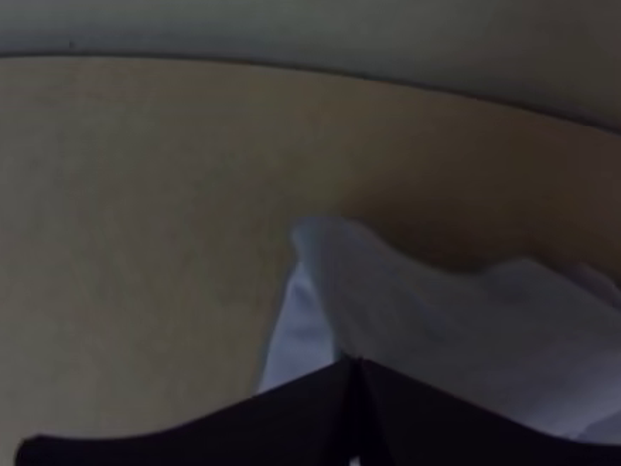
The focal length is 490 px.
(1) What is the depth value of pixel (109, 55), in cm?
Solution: 29.0 centimetres
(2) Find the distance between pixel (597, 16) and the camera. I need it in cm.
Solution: 23.9 centimetres
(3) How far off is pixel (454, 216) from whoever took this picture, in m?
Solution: 0.258 metres
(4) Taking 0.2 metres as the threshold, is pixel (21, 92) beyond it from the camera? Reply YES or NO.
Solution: YES
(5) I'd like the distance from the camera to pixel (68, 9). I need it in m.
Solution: 0.253 metres
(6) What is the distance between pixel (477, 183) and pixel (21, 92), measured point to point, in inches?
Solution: 11.0 inches
